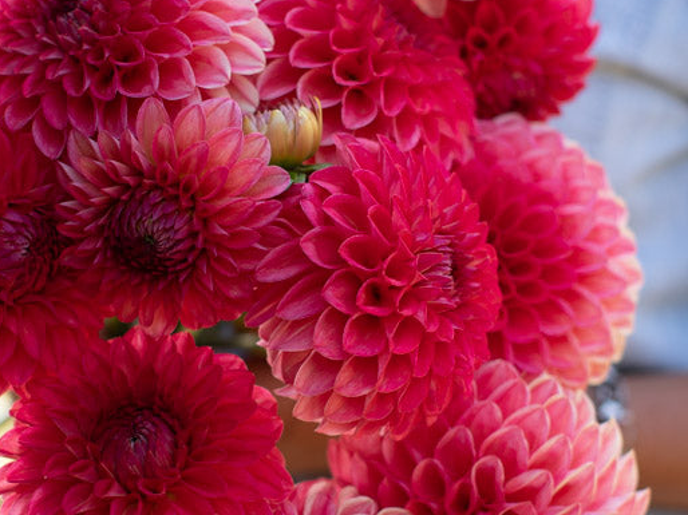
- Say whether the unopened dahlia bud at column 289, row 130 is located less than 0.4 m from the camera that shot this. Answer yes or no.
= no
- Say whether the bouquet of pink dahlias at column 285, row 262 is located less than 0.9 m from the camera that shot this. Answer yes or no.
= yes
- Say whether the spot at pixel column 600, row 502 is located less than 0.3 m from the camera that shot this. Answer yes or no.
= no
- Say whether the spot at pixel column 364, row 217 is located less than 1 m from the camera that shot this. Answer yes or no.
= yes
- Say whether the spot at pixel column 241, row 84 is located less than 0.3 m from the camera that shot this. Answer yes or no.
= no
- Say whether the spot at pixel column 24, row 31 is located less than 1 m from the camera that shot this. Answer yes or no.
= yes
